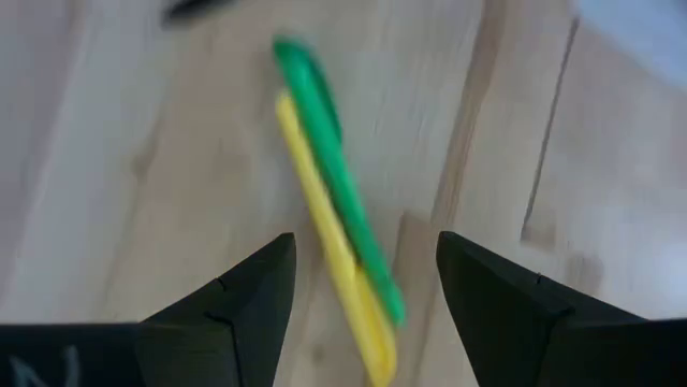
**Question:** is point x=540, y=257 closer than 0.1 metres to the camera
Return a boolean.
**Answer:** False

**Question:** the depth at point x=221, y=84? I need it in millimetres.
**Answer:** 159 millimetres

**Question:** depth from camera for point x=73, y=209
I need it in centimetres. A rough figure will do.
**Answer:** 16 centimetres

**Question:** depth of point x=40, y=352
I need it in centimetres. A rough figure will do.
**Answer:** 3 centimetres

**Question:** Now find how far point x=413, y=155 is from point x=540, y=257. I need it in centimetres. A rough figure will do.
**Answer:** 8 centimetres

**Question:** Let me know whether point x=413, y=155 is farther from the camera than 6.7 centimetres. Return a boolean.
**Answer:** True

